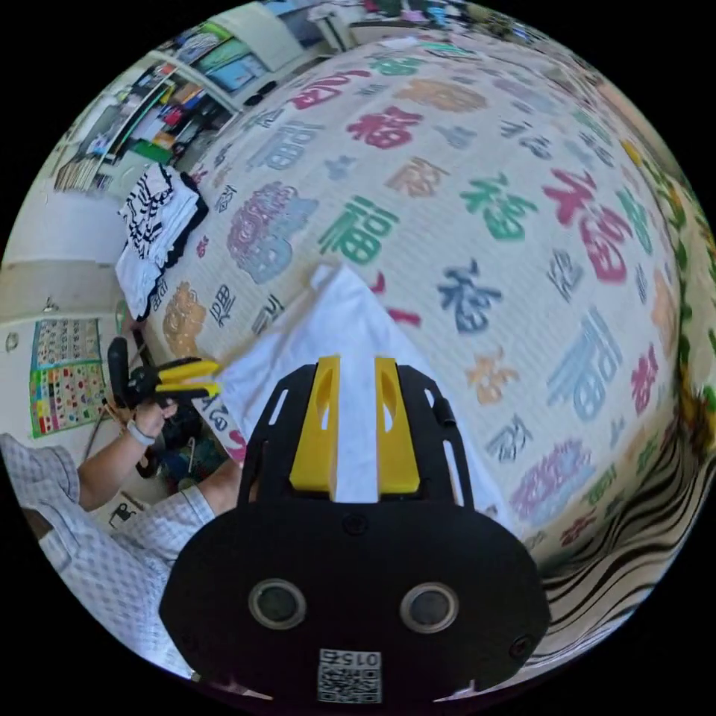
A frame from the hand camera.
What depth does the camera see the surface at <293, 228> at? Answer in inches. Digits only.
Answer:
11.2
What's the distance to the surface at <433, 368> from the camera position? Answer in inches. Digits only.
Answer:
10.2
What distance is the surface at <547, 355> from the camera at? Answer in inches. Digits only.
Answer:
8.5
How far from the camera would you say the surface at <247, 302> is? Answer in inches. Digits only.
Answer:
12.7
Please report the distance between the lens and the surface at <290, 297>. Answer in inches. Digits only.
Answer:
11.8
